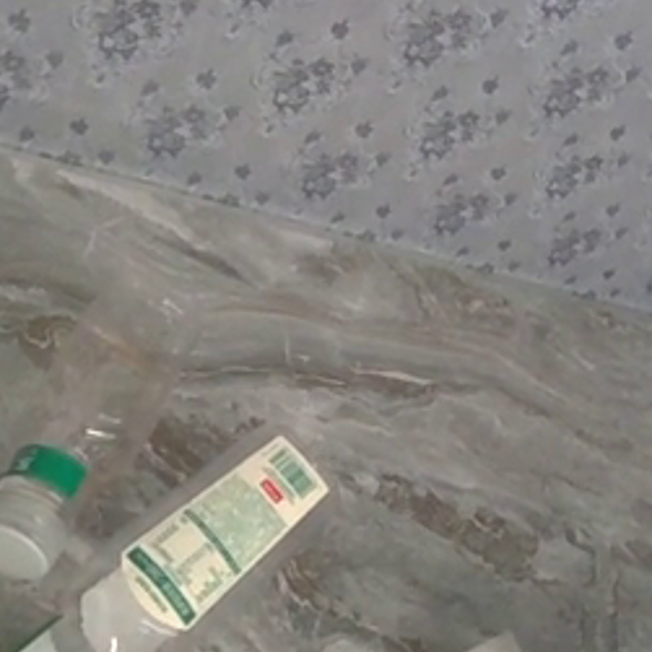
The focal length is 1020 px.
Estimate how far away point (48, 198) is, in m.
0.614
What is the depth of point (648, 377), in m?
0.829
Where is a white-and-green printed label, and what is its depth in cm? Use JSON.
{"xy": [196, 551], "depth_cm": 45.2}
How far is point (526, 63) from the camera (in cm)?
65.2
